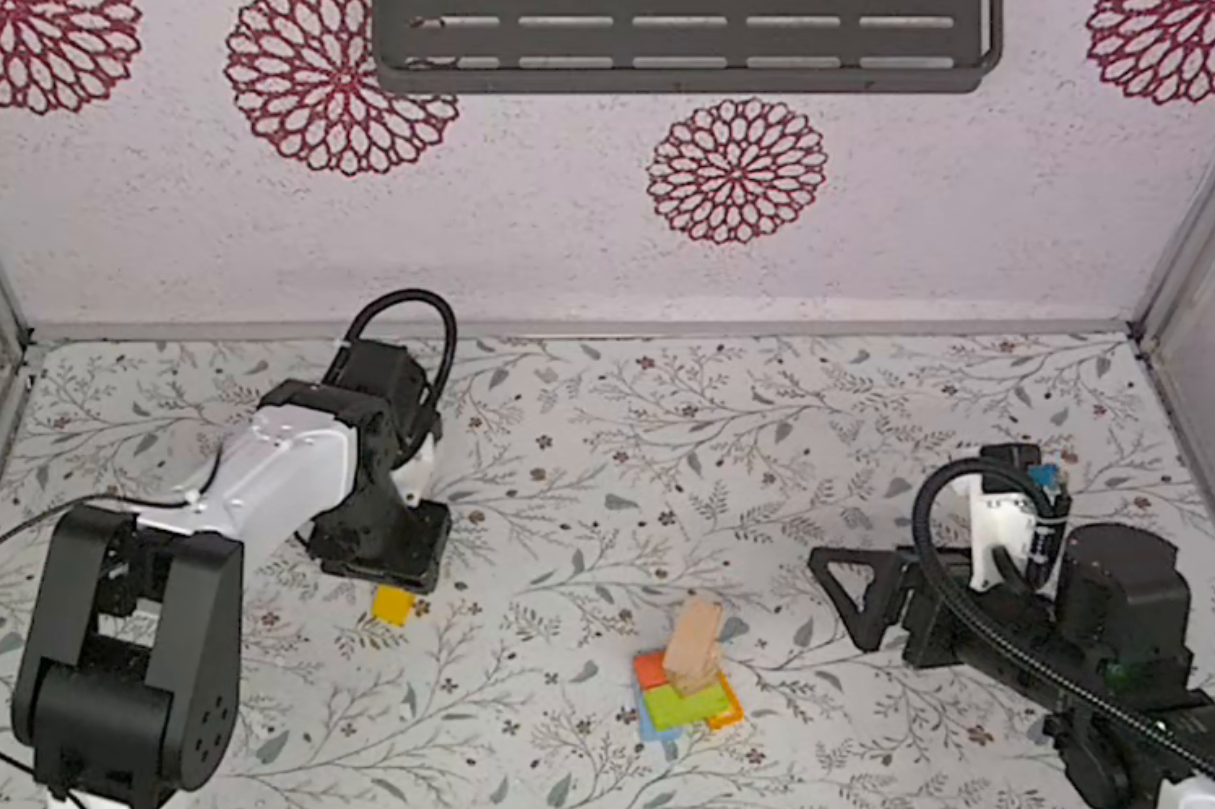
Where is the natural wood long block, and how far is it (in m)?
(692, 653), 0.890 m
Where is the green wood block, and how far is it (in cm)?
(670, 709), 94.7 cm
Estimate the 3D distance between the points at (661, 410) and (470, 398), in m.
0.188
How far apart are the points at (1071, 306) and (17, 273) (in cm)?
109.2
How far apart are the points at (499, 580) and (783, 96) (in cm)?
51.1
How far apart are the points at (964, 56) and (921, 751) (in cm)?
54.8
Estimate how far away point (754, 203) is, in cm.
118.7
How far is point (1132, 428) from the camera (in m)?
1.164
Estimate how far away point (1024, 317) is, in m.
1.281
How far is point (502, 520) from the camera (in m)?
1.090
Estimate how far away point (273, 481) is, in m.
0.671
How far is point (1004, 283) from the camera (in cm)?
125.6
